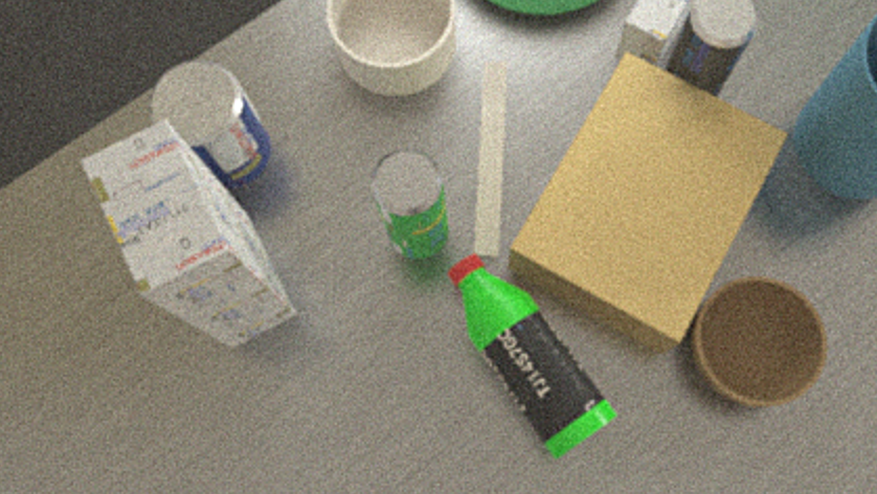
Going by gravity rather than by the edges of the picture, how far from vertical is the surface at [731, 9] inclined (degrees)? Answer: 90
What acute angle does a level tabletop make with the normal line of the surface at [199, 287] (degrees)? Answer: 0
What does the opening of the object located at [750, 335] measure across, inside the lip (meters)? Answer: 0.10
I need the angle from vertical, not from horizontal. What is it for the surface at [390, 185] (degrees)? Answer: 89
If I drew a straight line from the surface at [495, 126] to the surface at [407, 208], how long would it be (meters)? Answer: 0.19
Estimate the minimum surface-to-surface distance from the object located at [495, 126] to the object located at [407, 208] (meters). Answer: 0.02
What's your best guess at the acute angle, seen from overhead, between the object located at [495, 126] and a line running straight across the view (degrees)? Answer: 86
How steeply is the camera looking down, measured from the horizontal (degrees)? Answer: 74
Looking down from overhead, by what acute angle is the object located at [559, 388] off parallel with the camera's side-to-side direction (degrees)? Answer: 56
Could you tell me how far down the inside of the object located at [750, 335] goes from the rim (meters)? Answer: 0.04
